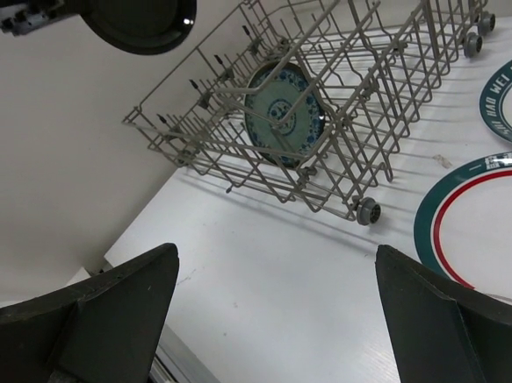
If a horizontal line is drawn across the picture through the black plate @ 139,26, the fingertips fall below it.
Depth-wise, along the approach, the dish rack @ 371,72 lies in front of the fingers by 267 millimetres.
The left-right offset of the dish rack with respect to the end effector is 93 millimetres right.
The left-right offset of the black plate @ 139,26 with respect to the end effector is 185 millimetres left.
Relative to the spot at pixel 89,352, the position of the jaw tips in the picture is higher.
